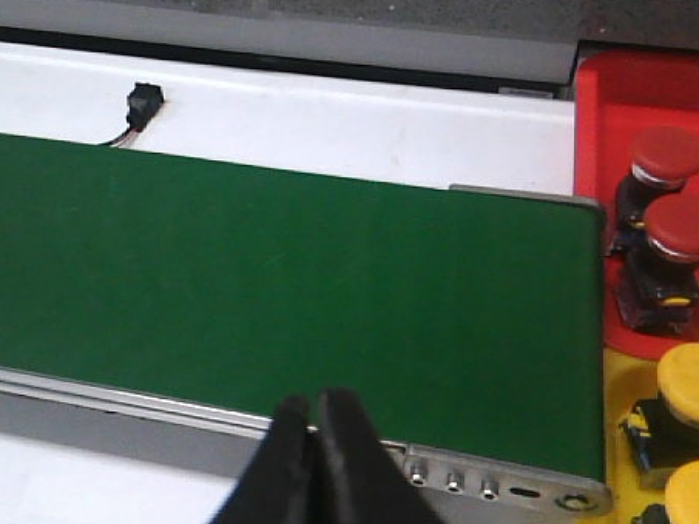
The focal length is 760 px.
Along the camera's viewing axis, the point at (207, 196) is 41 centimetres out.
Between the point at (317, 353) and the point at (276, 53), the more distant from the lens is the point at (276, 53).
The camera is separated from the point at (442, 259) by 38 centimetres.
